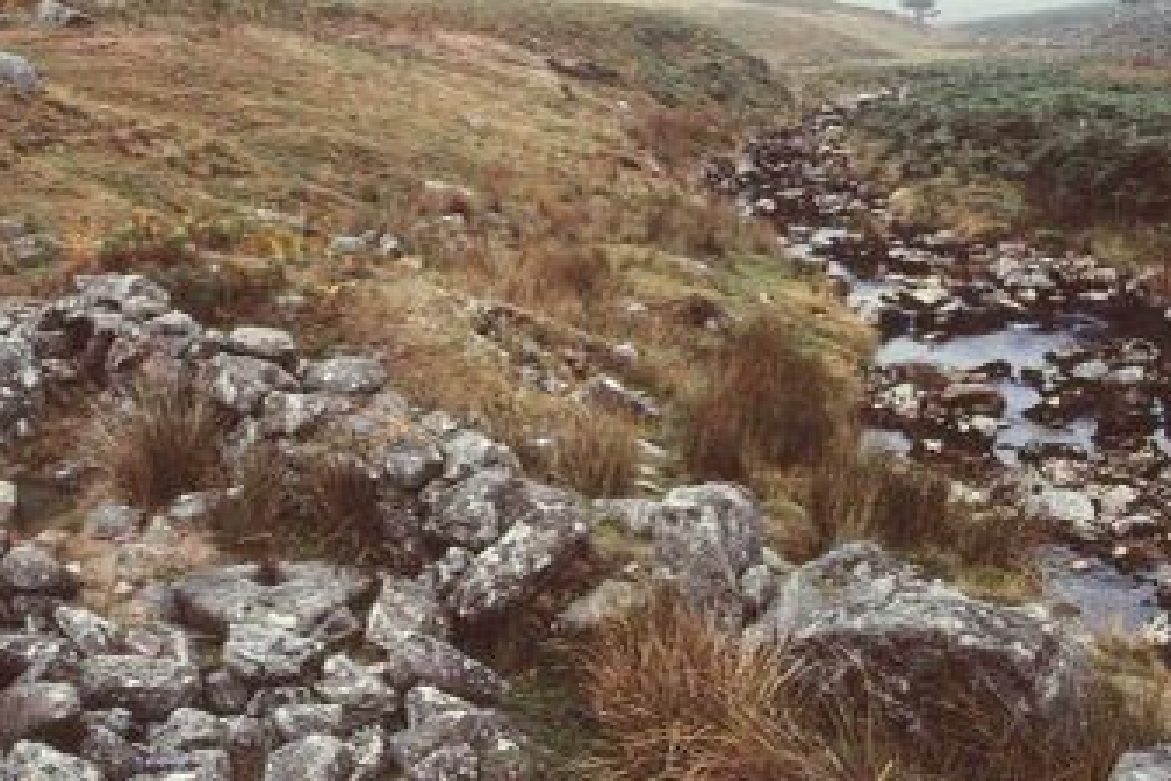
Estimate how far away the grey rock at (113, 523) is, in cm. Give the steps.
Opposite edges: (85, 518), (143, 523)
Real span ≈ 33.9 cm
Span in pixels = √((143 - 85)² + (523 - 518)²) = 58 px
Focal length ≈ 1320 px
Depth = focal length × real span / span in pixels = 1320 × 33.9 / 58 = 771.5 cm
